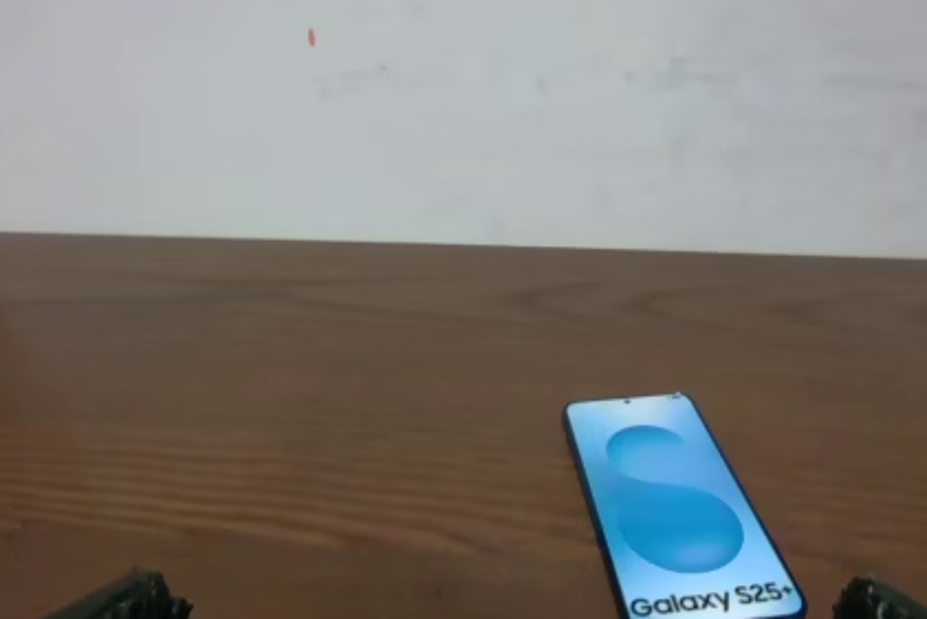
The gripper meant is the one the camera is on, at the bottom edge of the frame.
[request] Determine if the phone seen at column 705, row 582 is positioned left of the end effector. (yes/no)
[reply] No
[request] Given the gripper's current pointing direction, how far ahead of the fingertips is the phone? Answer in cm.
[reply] Approx. 15.7 centimetres
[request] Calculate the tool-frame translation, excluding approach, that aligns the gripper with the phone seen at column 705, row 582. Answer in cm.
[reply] 8.2 centimetres right, 14.2 centimetres down
